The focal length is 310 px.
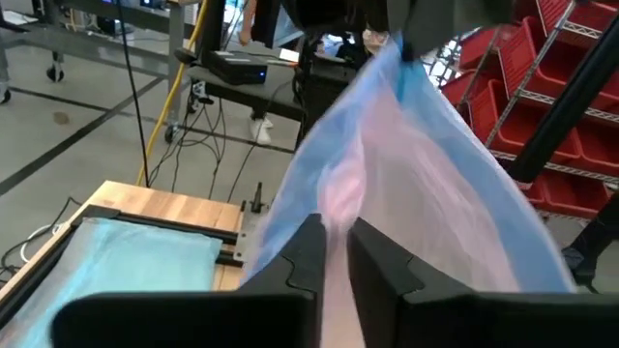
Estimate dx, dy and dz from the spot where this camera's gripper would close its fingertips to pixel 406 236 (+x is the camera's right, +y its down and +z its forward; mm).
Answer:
(29, 6, 21)

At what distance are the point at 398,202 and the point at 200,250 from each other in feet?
1.752

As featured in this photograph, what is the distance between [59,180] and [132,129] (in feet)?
2.412

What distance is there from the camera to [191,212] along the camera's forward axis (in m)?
0.705

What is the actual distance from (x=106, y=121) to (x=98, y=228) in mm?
2192

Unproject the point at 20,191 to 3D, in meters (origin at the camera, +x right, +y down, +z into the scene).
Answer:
(-1.503, 0.077, 1.600)

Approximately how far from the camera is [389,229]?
13.1cm

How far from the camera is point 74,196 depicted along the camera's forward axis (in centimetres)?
166.8

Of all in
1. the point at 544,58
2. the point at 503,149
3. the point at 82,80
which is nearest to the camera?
the point at 544,58

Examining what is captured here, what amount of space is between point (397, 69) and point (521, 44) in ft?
6.488

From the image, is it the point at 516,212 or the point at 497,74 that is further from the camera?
the point at 497,74

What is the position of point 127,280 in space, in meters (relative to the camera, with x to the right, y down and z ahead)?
(-0.308, 0.173, 0.518)

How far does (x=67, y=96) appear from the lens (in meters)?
2.488

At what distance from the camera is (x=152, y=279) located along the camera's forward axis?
1.738 feet

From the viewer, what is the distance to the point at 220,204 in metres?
0.753

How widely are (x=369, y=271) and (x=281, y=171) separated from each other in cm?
226.0

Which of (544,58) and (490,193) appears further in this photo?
(544,58)

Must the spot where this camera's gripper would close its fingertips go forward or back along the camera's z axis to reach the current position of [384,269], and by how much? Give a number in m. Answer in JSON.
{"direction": "back", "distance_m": 0.041}

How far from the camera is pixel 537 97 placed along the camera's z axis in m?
1.608

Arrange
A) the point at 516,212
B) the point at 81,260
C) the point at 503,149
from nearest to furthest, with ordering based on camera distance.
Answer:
the point at 516,212, the point at 81,260, the point at 503,149

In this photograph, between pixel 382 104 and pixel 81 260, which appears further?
pixel 81 260

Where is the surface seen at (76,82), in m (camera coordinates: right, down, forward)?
(-2.062, -0.827, 2.716)

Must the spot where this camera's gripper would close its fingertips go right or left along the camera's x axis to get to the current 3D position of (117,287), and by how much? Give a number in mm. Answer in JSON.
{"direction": "left", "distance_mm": 327}

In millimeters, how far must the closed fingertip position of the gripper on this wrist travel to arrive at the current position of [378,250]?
33

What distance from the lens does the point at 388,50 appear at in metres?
0.121

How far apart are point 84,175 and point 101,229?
1578 mm

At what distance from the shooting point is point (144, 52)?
260.0 cm
